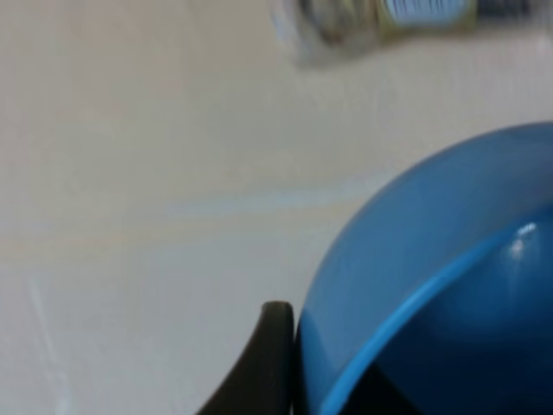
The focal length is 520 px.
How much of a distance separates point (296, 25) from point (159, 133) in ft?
0.240

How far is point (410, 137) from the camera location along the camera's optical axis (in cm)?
21.3

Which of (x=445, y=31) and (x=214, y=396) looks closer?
(x=214, y=396)

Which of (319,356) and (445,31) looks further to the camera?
(445,31)

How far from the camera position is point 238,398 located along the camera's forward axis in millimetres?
82

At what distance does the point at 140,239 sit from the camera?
223 mm

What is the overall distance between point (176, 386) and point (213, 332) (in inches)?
1.12

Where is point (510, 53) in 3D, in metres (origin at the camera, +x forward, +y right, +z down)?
(0.208, 0.090, -0.062)

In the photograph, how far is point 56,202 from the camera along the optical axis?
0.737ft

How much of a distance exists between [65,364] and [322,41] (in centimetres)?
17.8

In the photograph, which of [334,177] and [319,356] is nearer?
[319,356]

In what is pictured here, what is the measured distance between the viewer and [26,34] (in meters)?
0.225

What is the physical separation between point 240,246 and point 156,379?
0.069m

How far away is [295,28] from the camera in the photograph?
0.221 m

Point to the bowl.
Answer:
[432,286]

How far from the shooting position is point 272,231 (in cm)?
21.9

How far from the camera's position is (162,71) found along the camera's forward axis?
0.219 meters

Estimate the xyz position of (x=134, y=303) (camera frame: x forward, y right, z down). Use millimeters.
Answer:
(225, -63, 40)
